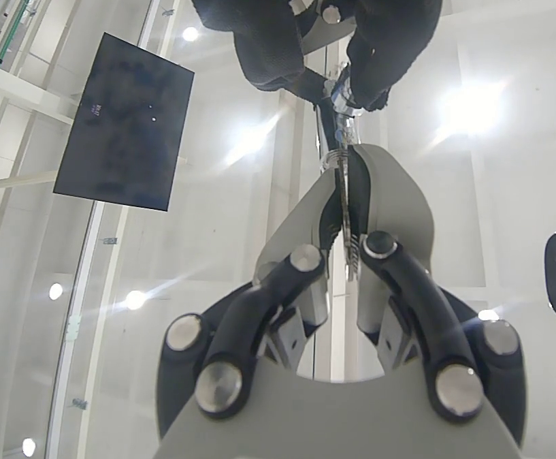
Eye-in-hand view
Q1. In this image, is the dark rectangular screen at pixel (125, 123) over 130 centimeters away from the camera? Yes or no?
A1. yes

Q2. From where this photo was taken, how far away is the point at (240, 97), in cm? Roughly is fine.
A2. 412 centimeters

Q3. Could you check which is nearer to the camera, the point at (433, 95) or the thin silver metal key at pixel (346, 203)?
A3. the thin silver metal key at pixel (346, 203)

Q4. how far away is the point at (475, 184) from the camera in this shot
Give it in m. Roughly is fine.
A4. 3.02 meters

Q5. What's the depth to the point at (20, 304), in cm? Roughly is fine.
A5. 498 centimeters

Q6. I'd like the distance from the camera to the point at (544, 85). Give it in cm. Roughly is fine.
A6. 256 centimeters

